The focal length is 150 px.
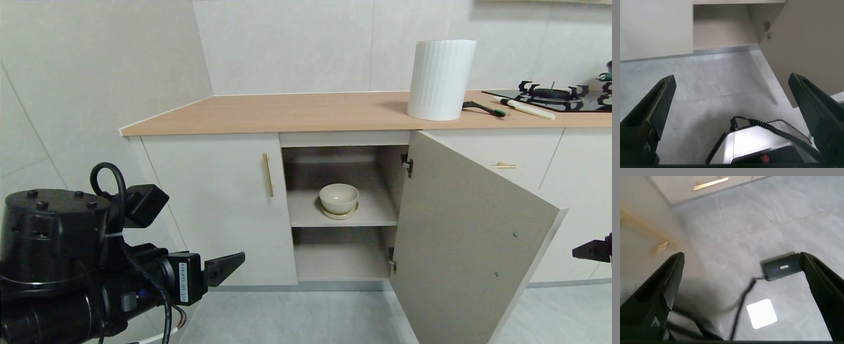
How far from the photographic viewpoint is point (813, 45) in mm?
532

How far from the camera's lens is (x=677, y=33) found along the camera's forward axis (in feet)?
1.821

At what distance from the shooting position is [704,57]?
2.689ft

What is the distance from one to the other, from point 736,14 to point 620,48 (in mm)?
574

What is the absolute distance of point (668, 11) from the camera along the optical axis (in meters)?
0.450

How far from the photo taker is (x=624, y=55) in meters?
0.587

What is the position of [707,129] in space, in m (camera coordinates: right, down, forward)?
(-0.119, 0.226, 0.739)

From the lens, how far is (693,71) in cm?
79.3

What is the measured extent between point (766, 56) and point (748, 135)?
41.0cm

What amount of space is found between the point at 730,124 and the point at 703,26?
510 millimetres

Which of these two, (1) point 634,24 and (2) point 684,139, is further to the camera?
(2) point 684,139

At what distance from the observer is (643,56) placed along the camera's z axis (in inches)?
25.09

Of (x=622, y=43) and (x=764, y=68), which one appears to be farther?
(x=764, y=68)

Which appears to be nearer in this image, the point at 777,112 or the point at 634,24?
the point at 634,24

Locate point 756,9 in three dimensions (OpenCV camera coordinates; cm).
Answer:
(12.6, -38.1, 78.6)

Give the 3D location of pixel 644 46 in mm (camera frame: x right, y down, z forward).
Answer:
(-342, -147, 573)

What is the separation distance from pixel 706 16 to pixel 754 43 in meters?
0.280

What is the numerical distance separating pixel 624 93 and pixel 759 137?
25.15 inches

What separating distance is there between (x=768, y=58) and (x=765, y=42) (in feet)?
0.264

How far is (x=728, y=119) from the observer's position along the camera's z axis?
0.777 meters

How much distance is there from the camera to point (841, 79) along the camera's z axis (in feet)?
1.602
